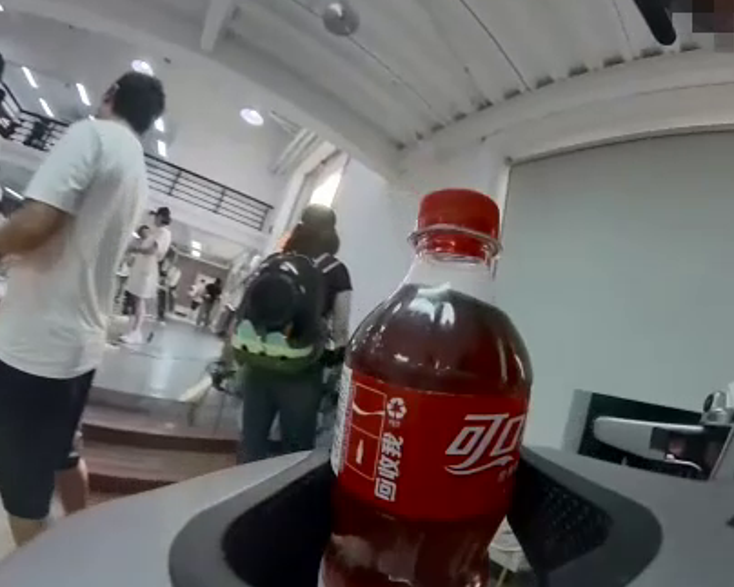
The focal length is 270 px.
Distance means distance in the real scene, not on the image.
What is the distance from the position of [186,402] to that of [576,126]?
3.283 m

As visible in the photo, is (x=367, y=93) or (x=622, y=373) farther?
(x=367, y=93)

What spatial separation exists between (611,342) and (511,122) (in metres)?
1.549

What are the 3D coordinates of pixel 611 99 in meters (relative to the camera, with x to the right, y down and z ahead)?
(1.341, -1.190, 1.038)

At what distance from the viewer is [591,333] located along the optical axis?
3.597 feet

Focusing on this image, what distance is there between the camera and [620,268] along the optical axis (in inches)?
41.05

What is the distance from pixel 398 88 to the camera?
1820 millimetres

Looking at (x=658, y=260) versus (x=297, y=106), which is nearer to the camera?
(x=658, y=260)

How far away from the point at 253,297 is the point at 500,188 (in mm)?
1715

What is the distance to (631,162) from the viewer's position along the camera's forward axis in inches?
41.86

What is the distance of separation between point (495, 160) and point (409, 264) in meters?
0.981

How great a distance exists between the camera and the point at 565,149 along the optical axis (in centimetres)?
139.9

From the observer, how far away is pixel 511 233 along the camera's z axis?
1647 millimetres

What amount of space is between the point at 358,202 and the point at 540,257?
2.182 meters

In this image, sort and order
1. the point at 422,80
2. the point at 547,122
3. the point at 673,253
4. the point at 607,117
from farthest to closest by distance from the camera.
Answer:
the point at 422,80, the point at 547,122, the point at 607,117, the point at 673,253

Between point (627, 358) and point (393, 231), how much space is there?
1.950 meters

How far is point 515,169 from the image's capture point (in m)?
1.740

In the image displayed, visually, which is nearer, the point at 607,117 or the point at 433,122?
the point at 607,117

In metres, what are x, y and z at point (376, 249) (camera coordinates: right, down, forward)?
(0.085, -0.397, 2.497)

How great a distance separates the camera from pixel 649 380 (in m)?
0.811

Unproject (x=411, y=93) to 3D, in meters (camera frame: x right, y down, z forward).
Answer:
(0.280, -1.519, 1.835)

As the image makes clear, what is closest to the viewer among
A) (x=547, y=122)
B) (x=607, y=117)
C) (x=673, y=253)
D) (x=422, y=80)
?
(x=673, y=253)

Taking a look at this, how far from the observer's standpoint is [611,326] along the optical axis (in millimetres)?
1023
